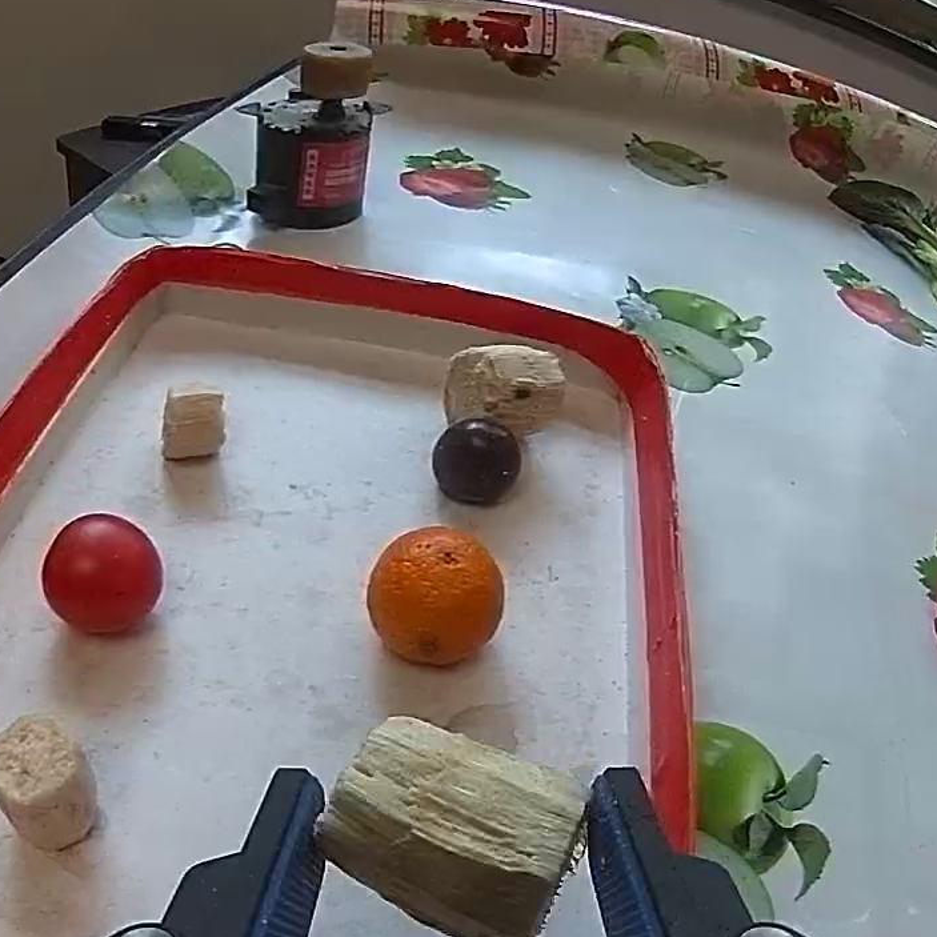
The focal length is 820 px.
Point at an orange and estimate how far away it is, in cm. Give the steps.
Location: (431, 585)
Edge pixels: (367, 596), (504, 596)
Span in the image = 504 - 367 = 137 px
Actual span ≈ 3.5 cm
Distance = focal length × actual span / span in the image = 820 × 3.5 / 137 = 20.9 cm
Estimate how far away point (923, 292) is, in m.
0.480
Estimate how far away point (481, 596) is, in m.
0.210
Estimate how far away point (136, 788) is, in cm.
18.7
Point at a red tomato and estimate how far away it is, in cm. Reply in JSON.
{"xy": [97, 567], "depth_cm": 19.7}
